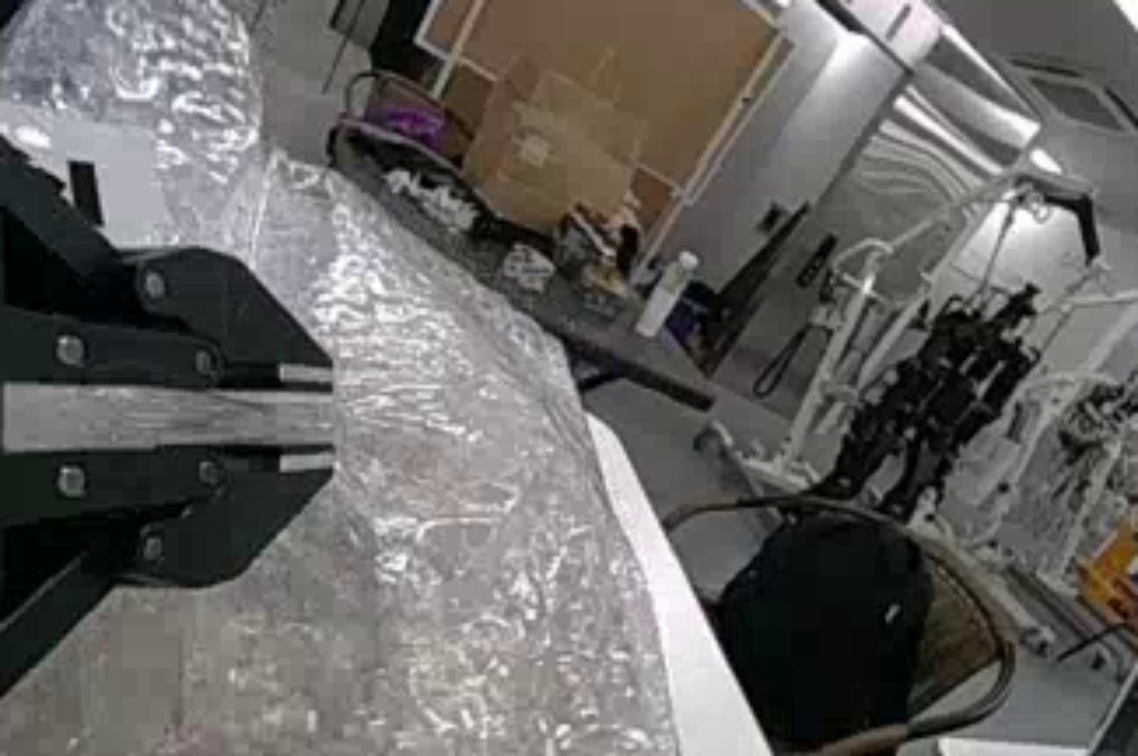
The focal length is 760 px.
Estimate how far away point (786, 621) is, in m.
1.275
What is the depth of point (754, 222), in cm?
524.0
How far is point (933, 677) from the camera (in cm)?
128.2
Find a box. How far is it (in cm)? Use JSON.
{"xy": [558, 145], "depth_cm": 169.8}
